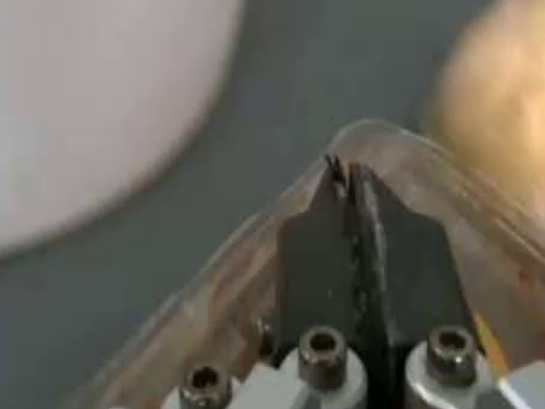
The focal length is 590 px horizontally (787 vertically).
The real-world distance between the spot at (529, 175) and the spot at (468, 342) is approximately 87 millimeters.
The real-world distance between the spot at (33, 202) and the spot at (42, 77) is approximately 36 millimeters.
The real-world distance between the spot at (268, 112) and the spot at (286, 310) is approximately 116 millimeters.
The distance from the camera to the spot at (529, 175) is 165 millimeters.
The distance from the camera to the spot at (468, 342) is 93 millimeters.
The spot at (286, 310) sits 105 millimeters from the camera.
